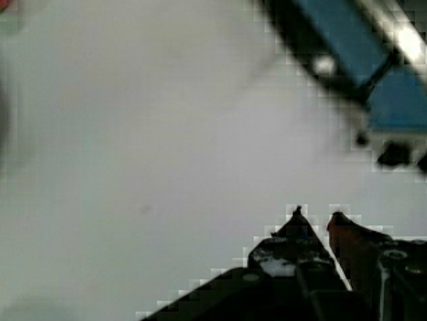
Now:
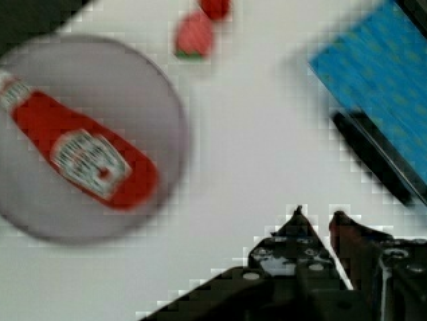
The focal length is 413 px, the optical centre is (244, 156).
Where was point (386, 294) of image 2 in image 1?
on the gripper
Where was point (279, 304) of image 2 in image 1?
on the gripper
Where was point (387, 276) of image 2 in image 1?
on the gripper
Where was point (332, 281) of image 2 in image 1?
on the gripper
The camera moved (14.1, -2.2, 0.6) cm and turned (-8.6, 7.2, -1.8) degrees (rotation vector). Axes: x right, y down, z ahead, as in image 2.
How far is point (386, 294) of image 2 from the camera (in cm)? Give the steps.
In image 1: it moves with the camera, so can't triangulate
Estimated depth ≈ 11.5 cm
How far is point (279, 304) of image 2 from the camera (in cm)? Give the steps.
In image 1: it moves with the camera, so can't triangulate
Estimated depth ≈ 10.6 cm
